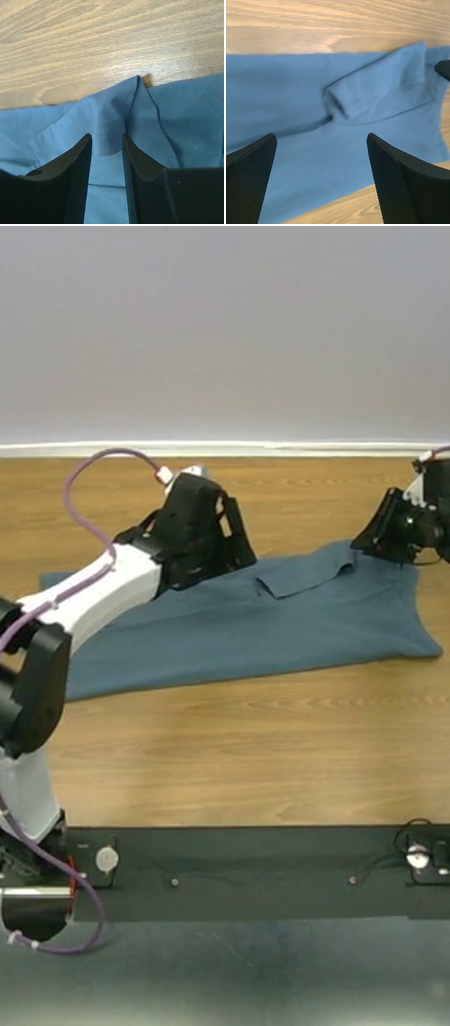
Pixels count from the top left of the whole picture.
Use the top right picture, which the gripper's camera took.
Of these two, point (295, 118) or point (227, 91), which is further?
point (295, 118)

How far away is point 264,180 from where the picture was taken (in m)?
0.121

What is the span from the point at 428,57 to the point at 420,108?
99 mm

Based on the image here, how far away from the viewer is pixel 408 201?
7.6 centimetres

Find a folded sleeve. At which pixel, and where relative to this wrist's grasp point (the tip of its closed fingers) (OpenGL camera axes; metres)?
[378,79], offset (0.078, 0.070, -0.149)

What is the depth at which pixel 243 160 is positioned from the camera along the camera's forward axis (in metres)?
0.090

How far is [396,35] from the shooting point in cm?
31.1

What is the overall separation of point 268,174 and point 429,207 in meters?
0.106

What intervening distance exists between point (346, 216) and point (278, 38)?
30.1 cm

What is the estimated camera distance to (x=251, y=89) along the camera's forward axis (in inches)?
8.18

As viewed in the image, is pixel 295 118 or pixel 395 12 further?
pixel 395 12

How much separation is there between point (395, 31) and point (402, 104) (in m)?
0.124

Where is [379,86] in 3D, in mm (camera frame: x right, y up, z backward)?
(68, 41, -302)

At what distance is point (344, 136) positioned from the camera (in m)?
0.280

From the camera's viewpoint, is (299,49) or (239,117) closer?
(239,117)

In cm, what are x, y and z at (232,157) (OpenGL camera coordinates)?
(-5.5, -2.3, -9.1)

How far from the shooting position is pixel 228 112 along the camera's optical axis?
0.655 ft

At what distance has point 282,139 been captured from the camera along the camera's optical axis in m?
0.235
